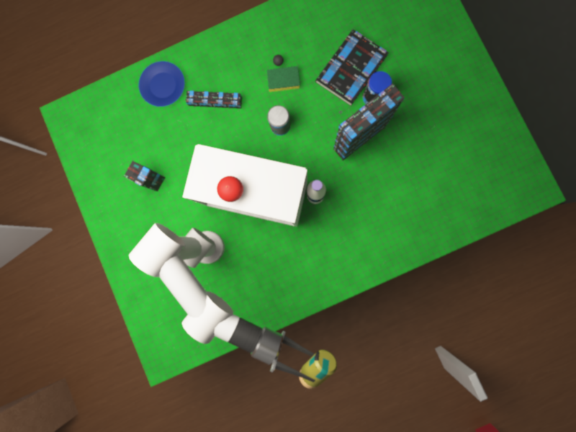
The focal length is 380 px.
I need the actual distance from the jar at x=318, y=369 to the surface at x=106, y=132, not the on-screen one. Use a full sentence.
As the crow flies, the jar at x=318, y=369 to the surface at x=106, y=132 is 3.7 feet.
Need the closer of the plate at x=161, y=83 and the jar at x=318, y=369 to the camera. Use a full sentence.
Between the plate at x=161, y=83 and the jar at x=318, y=369, the lens is nearest to the jar.
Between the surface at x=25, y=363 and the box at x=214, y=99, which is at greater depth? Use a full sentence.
Of the surface at x=25, y=363 and the box at x=214, y=99, the more distant from the viewpoint is the surface at x=25, y=363.
